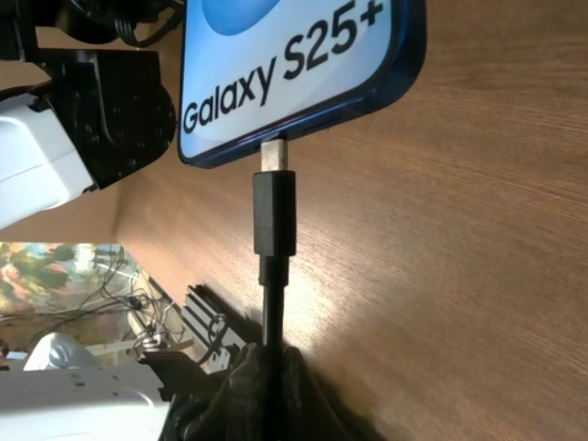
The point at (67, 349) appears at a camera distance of 1.625 m.
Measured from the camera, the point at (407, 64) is 0.065 m away.
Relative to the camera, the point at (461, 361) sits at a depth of 0.319 m.
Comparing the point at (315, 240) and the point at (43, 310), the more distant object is the point at (43, 310).
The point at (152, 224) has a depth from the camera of 0.706 m.
